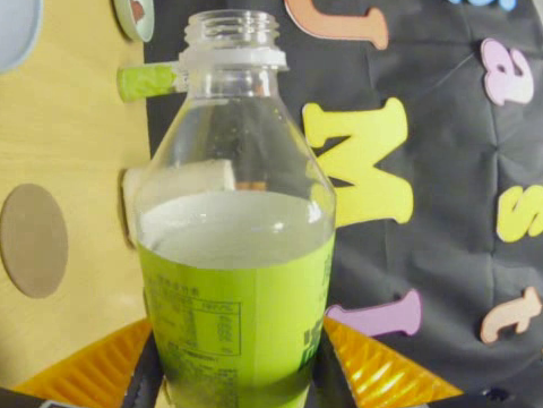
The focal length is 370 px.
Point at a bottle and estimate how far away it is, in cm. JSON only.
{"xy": [235, 193], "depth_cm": 9.4}
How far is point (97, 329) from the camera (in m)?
0.404
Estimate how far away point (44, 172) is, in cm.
34.2
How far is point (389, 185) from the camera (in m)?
0.861
